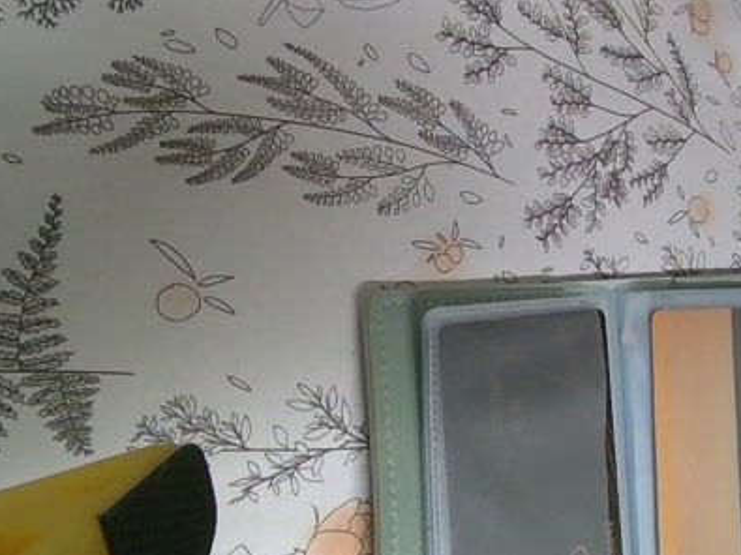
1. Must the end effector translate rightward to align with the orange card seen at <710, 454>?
Yep
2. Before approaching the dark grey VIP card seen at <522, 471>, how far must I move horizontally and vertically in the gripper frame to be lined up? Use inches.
0.3 inches right, 2.5 inches down
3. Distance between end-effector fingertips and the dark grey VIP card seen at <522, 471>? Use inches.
3.6 inches
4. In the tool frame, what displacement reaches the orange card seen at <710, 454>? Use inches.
2.6 inches right, 3.5 inches down, 3.7 inches forward
